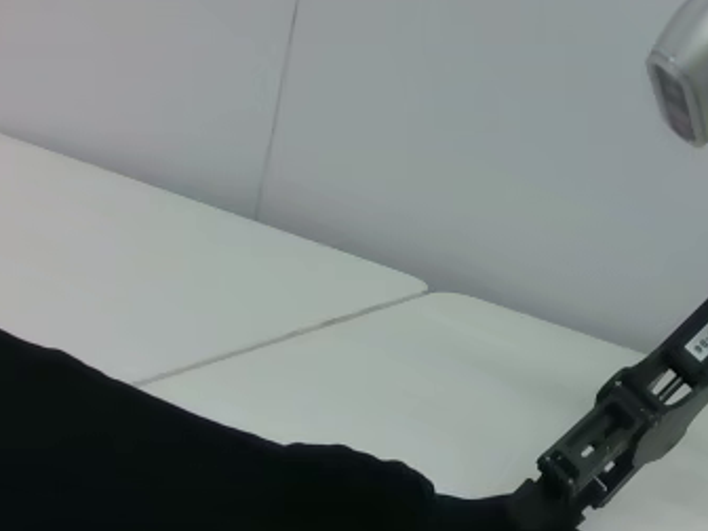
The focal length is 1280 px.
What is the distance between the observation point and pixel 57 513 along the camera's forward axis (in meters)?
0.482

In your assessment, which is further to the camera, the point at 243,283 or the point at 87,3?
the point at 87,3

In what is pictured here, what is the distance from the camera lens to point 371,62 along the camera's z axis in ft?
3.086

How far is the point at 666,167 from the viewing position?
0.855 metres

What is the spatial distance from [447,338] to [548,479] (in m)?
0.288

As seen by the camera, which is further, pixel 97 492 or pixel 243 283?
pixel 243 283

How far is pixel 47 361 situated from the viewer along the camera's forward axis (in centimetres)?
62.5

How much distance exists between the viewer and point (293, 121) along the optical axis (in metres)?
0.974

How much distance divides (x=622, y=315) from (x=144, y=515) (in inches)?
18.73

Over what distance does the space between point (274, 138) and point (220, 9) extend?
107 mm

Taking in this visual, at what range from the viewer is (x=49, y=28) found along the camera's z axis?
1.052 m

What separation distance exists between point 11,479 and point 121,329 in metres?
0.202

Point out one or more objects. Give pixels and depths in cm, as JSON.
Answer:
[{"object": "pale panelled wall", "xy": [346, 28], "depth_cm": 94.6}]

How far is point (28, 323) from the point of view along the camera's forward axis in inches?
26.51

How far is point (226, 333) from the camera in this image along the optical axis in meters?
0.726

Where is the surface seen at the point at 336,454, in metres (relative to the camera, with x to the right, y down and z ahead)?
(-0.008, 0.083, 0.561)

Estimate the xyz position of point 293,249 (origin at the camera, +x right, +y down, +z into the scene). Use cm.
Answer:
(-4.4, -1.2, 93.6)

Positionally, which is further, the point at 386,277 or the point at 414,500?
the point at 386,277
